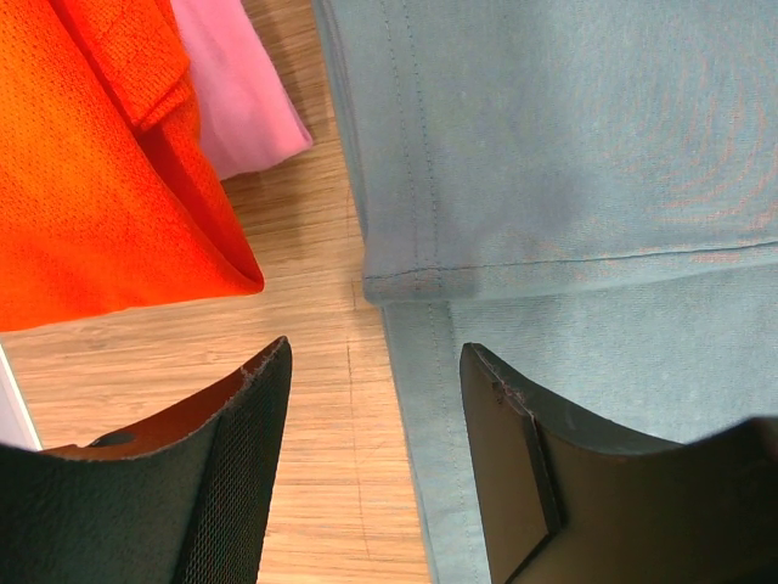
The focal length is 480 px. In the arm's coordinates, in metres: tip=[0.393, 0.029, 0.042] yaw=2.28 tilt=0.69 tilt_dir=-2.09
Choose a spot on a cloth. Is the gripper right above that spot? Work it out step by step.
Cloth: pixel (252, 127)
Going straight down, the gripper lands at: (401, 326)
Offset right in the picture ≈ -0.042 m
Offset up in the picture ≈ 0.068 m
Picture right, in the arm's axes = (cos(yaw), sin(yaw)) = (cos(2.28), sin(2.28)) = (-0.651, 0.759)
Picture up, in the arm's axes = (-sin(yaw), cos(yaw)) = (-0.759, -0.651)
Move = offset right * picture right + offset up * picture up = -0.042 * (-0.651, 0.759) + 0.068 * (-0.759, -0.651) = (-0.024, -0.076) m
Goal = tip + move = (0.393, 0.029) + (-0.024, -0.076) = (0.369, -0.047) m
Distance to move = sqrt((-0.024)^2 + (-0.076)^2) = 0.080 m
Lined up (within 0.02 m)? 0.080 >= 0.02, so no
